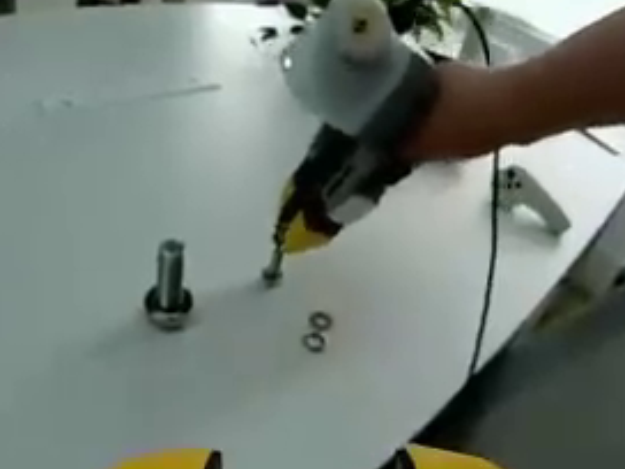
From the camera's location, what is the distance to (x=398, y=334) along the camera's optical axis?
405 millimetres

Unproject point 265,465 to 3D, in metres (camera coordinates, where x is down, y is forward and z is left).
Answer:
(0.144, 0.280, 0.029)

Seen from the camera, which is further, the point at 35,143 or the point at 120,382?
the point at 35,143

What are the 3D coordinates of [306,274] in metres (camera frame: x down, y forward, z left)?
(0.036, 0.439, 0.005)

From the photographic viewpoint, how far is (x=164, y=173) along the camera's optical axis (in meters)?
0.516

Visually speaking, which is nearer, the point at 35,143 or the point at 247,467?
the point at 247,467

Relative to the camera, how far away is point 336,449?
11.88 inches

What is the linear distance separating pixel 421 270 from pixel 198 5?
1.159 meters

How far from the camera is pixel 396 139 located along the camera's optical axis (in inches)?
11.81

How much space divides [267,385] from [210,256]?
142 millimetres

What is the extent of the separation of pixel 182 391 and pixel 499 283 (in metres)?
0.359

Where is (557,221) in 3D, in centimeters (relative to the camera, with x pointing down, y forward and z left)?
(-1.8, 63.1, -34.7)

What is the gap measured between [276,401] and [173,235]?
0.628ft

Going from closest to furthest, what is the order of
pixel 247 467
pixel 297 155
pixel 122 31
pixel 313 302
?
1. pixel 247 467
2. pixel 313 302
3. pixel 297 155
4. pixel 122 31

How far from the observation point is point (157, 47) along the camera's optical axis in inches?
34.88

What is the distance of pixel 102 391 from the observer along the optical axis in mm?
289

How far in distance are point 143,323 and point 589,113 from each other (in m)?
0.337

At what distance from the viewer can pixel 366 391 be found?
34.8 cm

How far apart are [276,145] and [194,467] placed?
0.570 meters

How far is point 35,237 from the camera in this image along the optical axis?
1.260 ft

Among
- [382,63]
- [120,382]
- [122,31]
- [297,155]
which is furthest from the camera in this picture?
[122,31]

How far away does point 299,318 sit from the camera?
39.4 centimetres

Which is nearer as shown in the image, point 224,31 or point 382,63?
point 382,63
